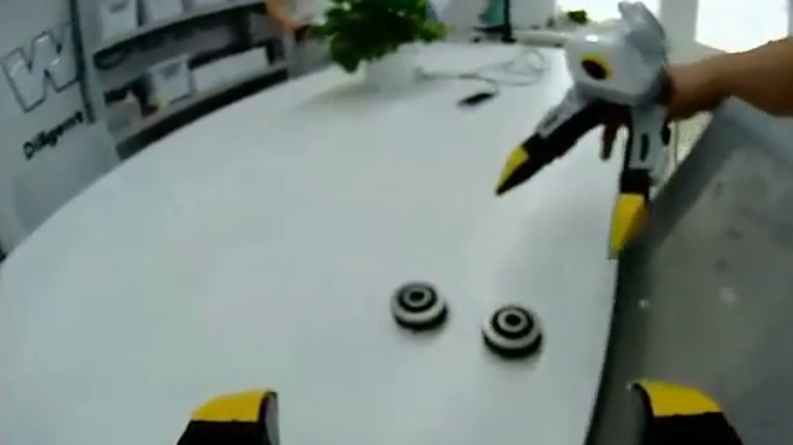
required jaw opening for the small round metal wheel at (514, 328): 4.1 cm.
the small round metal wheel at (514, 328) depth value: 23.8 cm.
